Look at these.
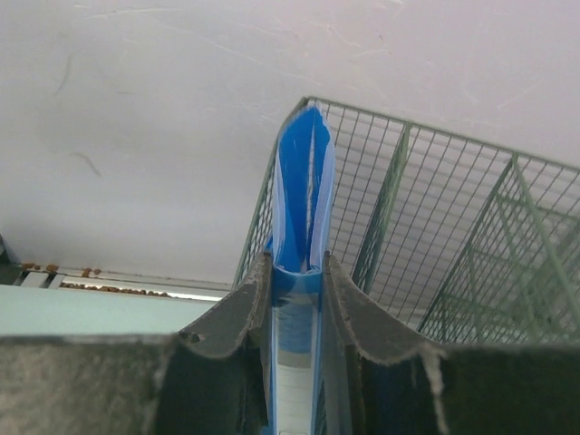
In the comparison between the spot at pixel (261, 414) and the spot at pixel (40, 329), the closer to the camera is the spot at pixel (261, 414).
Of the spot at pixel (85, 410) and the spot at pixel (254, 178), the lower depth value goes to the spot at pixel (85, 410).
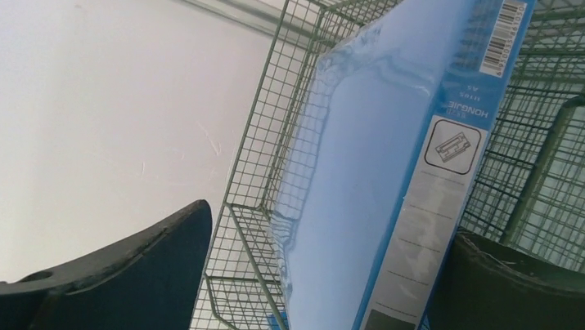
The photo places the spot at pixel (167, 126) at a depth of 17in.
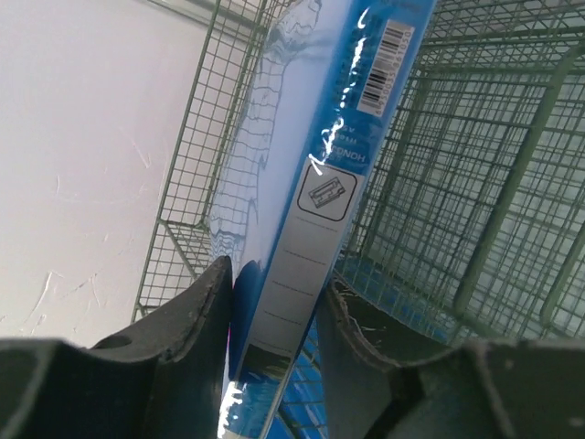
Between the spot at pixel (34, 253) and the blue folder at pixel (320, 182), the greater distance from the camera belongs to the spot at pixel (34, 253).
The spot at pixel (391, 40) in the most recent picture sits 4in from the camera.
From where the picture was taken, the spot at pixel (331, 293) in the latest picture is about 4in away.
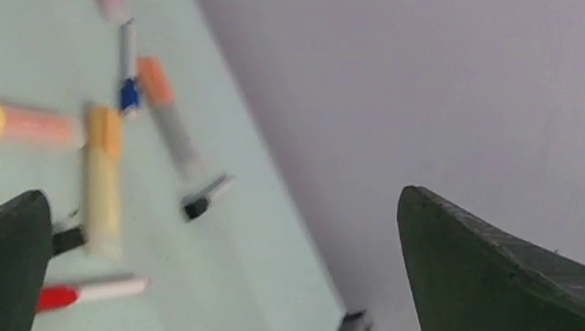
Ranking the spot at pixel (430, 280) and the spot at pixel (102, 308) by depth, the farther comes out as the spot at pixel (102, 308).
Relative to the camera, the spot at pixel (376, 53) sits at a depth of 28in.
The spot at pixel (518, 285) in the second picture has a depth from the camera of 3in.
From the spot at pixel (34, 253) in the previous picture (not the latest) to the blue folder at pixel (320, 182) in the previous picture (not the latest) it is 16in.
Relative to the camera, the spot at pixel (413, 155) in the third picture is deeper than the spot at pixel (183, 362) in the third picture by 15in.
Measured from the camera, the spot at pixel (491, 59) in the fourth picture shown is 27in away.
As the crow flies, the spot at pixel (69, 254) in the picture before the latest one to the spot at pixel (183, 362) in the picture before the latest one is 16in.
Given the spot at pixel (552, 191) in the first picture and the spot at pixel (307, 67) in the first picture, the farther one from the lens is the spot at pixel (552, 191) in the first picture.
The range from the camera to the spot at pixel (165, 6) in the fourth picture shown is 24in.
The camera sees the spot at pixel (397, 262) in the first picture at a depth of 20in.
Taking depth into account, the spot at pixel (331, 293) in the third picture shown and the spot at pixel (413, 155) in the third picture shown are 15in apart.
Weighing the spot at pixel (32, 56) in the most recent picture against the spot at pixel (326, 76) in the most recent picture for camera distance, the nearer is the spot at pixel (32, 56) in the most recent picture.
